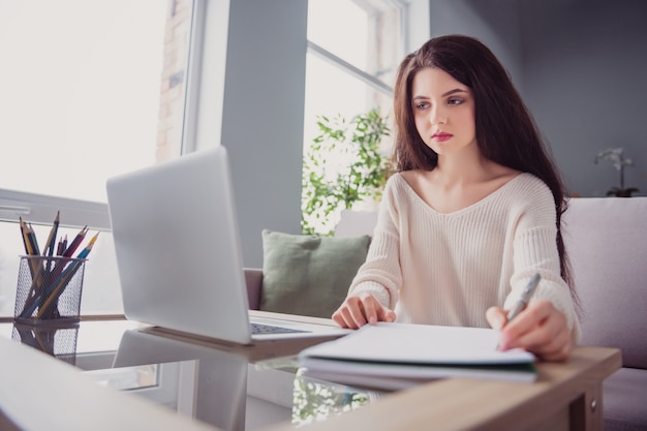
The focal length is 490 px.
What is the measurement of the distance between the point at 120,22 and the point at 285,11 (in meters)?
0.85

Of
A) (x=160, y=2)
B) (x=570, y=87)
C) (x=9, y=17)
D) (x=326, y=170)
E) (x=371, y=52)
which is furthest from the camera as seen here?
(x=570, y=87)

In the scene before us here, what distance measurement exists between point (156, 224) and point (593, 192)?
4914 millimetres

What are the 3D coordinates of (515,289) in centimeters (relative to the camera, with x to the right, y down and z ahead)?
(33, 13, 83)

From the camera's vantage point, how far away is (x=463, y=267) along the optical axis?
1105 mm

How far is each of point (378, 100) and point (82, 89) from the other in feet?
7.40

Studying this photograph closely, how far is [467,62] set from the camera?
3.49 feet

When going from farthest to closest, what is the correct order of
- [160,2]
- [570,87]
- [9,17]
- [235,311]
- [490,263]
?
[570,87], [160,2], [9,17], [490,263], [235,311]

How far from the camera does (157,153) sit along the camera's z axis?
2209 mm

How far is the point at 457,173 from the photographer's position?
46.0 inches

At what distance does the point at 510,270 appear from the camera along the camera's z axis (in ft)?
3.37

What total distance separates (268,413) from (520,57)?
5761 mm

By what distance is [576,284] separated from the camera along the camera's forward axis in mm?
1354

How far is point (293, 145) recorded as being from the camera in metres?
2.58

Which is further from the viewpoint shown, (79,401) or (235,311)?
(235,311)

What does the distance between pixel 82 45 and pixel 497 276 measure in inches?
71.6

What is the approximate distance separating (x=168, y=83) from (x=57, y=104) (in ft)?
1.83

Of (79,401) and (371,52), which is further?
(371,52)

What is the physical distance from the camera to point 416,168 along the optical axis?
1.29m

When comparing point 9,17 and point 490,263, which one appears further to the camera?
point 9,17

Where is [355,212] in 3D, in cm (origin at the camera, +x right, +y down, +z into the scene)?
(14, -1, 222)

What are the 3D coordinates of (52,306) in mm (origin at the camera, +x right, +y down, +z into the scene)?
(-478, 160, 855)

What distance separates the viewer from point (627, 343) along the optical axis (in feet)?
4.09
